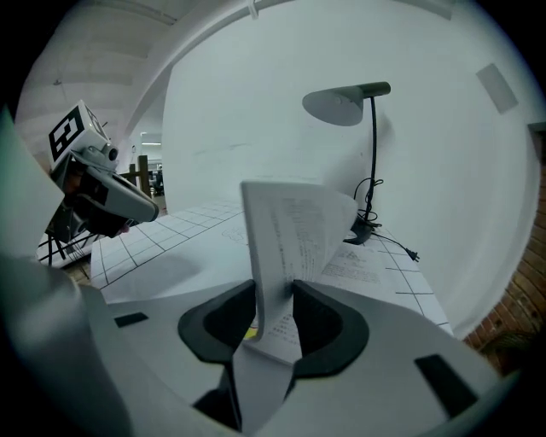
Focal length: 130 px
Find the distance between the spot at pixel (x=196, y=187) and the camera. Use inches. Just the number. 31.9
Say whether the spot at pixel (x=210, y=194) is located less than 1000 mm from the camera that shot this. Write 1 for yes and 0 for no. 1
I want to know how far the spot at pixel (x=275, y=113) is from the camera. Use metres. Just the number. 0.471
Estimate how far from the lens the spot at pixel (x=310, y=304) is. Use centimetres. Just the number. 8.0
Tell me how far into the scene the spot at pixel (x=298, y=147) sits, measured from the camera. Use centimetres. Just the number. 48.0
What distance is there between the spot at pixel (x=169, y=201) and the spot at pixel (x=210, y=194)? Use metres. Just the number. 0.711
